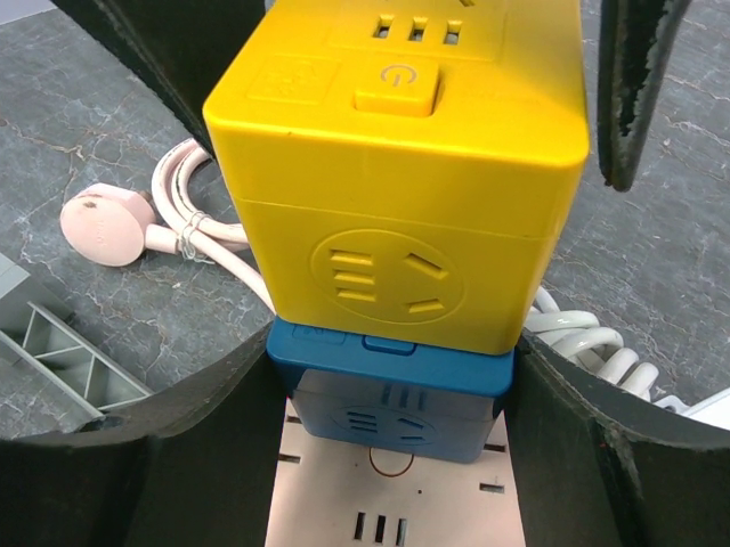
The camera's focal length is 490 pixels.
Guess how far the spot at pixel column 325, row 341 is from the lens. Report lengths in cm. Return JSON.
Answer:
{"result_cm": 11.8}
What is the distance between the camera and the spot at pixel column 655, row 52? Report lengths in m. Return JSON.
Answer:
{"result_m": 0.059}
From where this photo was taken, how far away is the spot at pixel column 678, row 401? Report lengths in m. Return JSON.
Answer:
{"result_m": 0.183}
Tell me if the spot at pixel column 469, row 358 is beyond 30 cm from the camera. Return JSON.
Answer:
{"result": false}
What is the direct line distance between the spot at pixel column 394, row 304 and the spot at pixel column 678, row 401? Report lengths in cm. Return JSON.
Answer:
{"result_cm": 14.8}
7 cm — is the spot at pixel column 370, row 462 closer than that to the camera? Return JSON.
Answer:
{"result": false}
